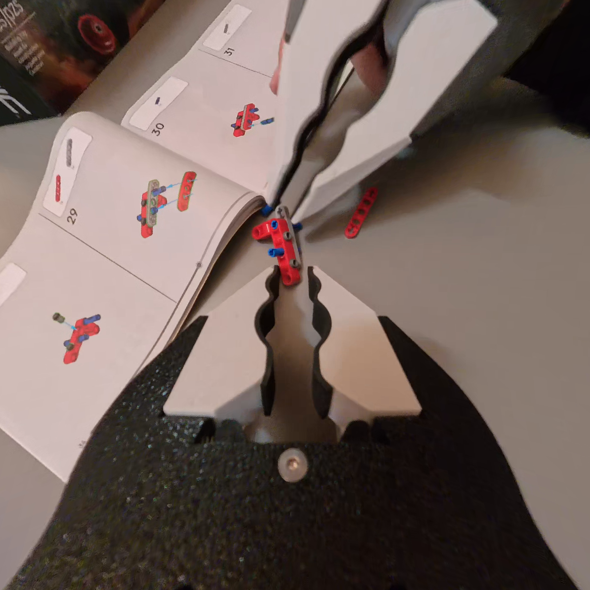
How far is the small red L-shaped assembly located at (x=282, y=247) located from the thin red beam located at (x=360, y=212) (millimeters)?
about 59 mm
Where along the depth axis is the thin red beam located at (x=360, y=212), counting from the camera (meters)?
about 0.162 m
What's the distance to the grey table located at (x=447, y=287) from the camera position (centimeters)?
about 14.9 cm
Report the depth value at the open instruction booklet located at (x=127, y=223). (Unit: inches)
about 5.8 in
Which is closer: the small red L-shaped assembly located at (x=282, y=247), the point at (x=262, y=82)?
the small red L-shaped assembly located at (x=282, y=247)
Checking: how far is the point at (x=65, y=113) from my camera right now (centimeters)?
about 19.1 cm
